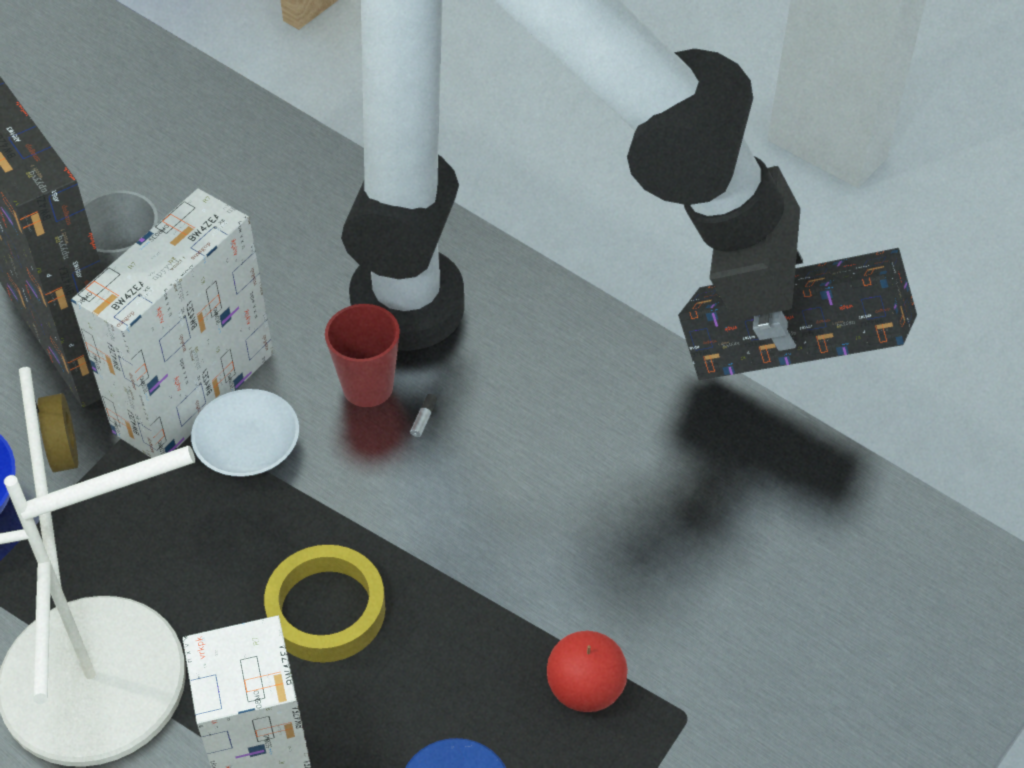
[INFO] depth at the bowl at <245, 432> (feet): 5.1
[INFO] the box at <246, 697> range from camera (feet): 3.9
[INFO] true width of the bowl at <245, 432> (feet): 0.3
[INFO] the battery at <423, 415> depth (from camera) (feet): 5.1
